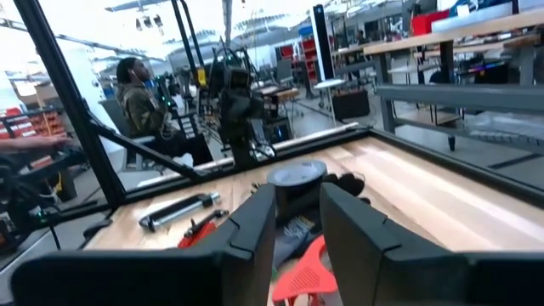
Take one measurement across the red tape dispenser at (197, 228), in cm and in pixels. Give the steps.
Actual size: about 10.0 cm
Edges: (181, 240), (224, 210)
Size in pixels = sqrt((224 - 181)^2 + (240 - 210)^2) = 52 px
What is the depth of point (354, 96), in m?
4.126
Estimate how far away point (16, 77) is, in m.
4.164
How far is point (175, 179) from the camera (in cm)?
78.6
